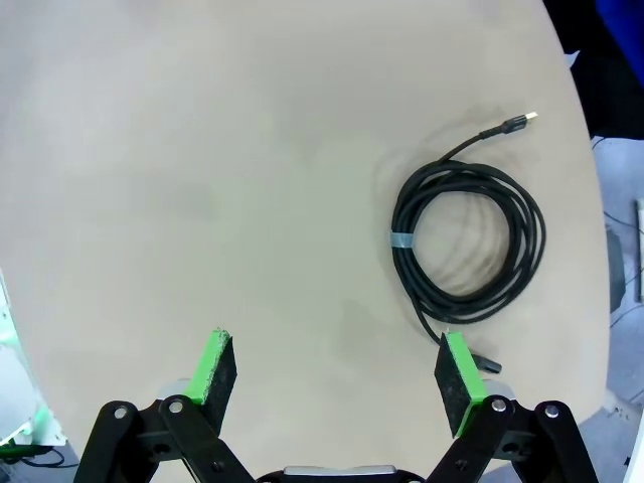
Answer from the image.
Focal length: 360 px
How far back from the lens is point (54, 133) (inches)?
9.8 in
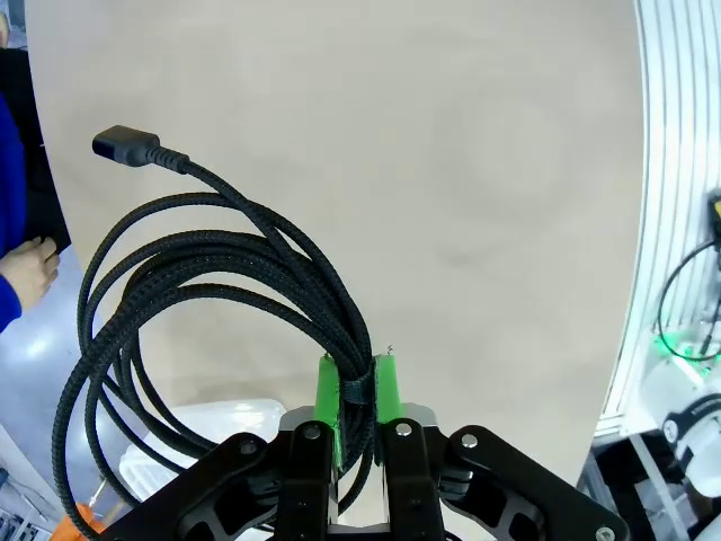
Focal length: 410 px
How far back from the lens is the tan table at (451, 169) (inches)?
12.9 in
